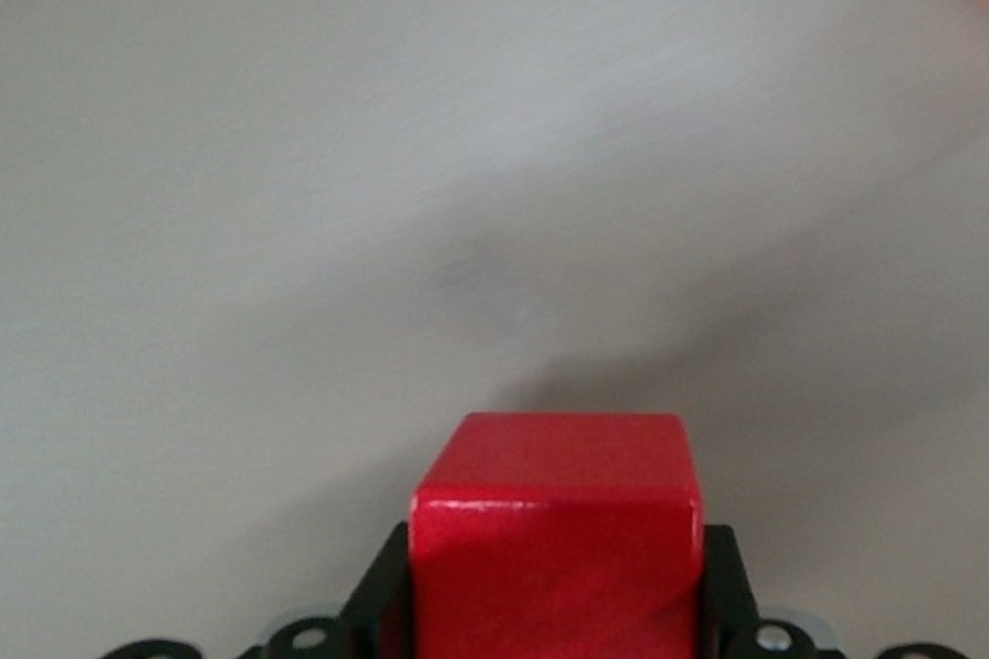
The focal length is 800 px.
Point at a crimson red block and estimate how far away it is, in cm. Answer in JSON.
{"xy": [553, 522], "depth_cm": 13.6}
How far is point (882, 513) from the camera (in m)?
0.243
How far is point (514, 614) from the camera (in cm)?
13.9
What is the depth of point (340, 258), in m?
0.230
